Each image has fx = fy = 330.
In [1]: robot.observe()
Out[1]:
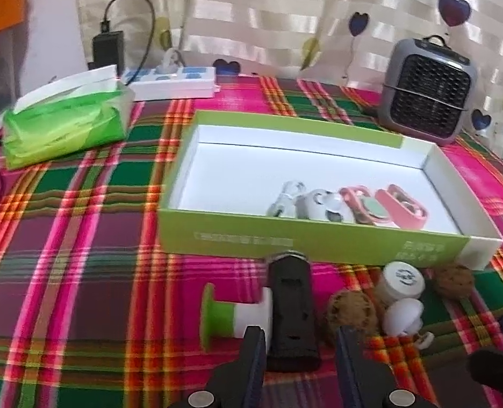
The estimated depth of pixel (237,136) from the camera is 310 millimeters.
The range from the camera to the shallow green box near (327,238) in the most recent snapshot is 191 millimeters.
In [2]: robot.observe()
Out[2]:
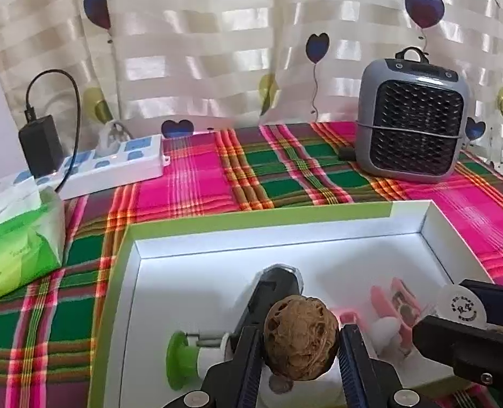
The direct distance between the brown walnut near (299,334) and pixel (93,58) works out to 426 millimeters.
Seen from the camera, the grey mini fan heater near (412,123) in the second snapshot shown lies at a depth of 301 millimeters.
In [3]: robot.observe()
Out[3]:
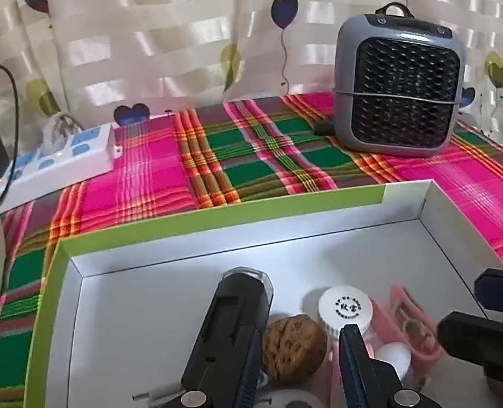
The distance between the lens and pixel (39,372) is 116 millimeters.
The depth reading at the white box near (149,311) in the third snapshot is 173 millimeters.
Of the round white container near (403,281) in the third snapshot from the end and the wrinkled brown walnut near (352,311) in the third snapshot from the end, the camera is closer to the wrinkled brown walnut.
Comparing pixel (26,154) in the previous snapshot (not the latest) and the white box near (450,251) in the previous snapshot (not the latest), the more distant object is pixel (26,154) in the previous snapshot (not the latest).
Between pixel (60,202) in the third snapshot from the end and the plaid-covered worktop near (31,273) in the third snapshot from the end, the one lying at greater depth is pixel (60,202) in the third snapshot from the end.
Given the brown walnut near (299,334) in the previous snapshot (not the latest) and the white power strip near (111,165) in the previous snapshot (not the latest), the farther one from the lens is the white power strip.
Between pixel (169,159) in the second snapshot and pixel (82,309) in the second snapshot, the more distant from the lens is pixel (169,159) in the second snapshot.
